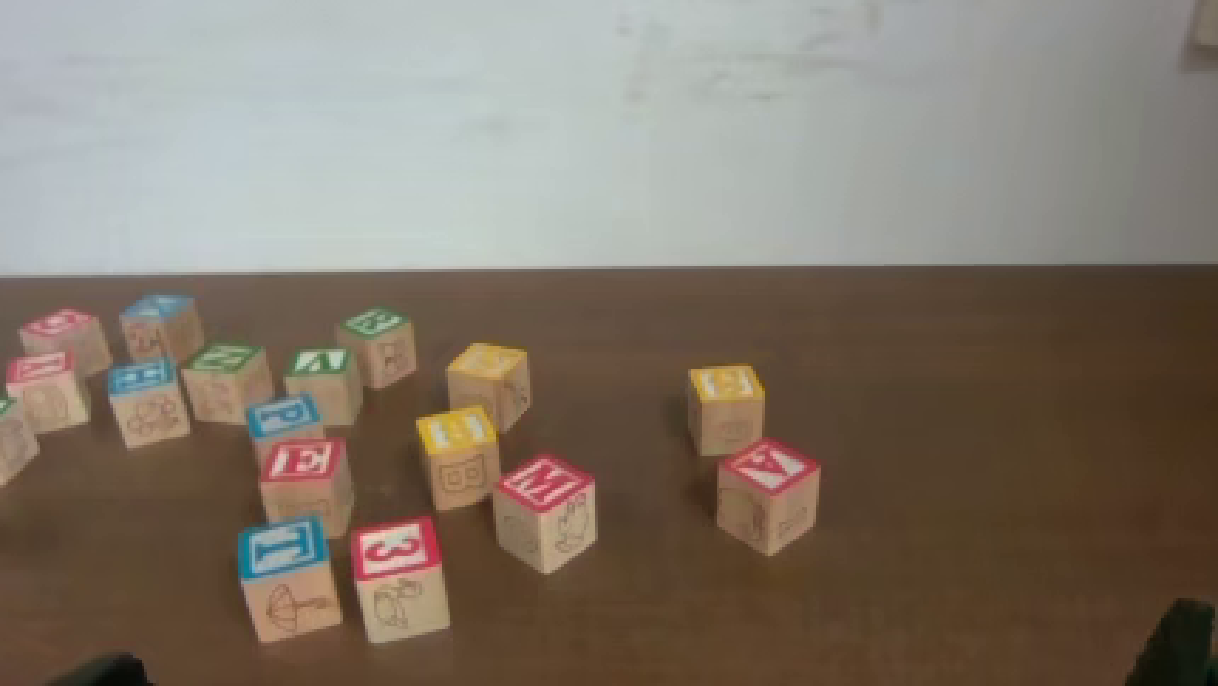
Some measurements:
### If a spotlight sweeping sideways lit the pale block seen at [766, 474] first and then the yellow block seen at [457, 432], which way was it moving, right or left?
left

### After trading the spots of the yellow block seen at [457, 432] and the pale block seen at [766, 474], which way would the pale block seen at [766, 474] have moved in the picture, right or left?
left

